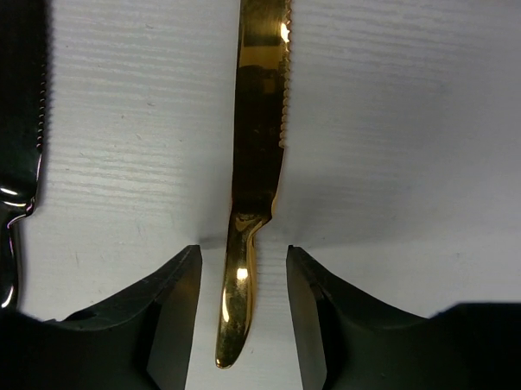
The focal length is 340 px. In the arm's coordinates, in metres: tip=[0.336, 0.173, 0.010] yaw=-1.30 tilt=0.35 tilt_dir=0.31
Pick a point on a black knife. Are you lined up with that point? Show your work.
Black knife: at (17, 21)
Where the gripper would land: (242, 248)
Offset right in the picture ≈ -0.071 m
Offset up in the picture ≈ 0.091 m
Picture right, in the arm's axes = (cos(yaw), sin(yaw)) = (cos(-1.30), sin(-1.30)) = (0.267, -0.964)
Picture up, in the arm's axes = (-sin(yaw), cos(yaw)) = (0.964, 0.267)
Move = offset right × picture right + offset up × picture up = -0.071 × (0.267, -0.964) + 0.091 × (0.964, 0.267) = (0.069, 0.093) m
Goal = tip + move = (0.336, 0.173) + (0.069, 0.093) = (0.405, 0.266) m
Length of the move = √(0.069² + 0.093²) = 0.116 m
Lined up (within 0.02 m)? 0.116 ≥ 0.02, so no
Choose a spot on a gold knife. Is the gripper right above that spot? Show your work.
Gold knife: at (263, 39)
Where the gripper would land: (242, 248)
Offset right in the picture ≈ 0.008 m
Offset up in the picture ≈ 0.085 m
Picture right, in the arm's axes = (cos(yaw), sin(yaw)) = (cos(-1.30), sin(-1.30)) = (0.267, -0.964)
Picture up, in the arm's axes = (-sin(yaw), cos(yaw)) = (0.964, 0.267)
Move = offset right × picture right + offset up × picture up = 0.008 × (0.267, -0.964) + 0.085 × (0.964, 0.267) = (0.084, 0.015) m
Goal = tip + move = (0.336, 0.173) + (0.084, 0.015) = (0.420, 0.188) m
Length of the move = √(0.084² + 0.015²) = 0.085 m
Lined up (within 0.02 m)? 0.085 ≥ 0.02, so no
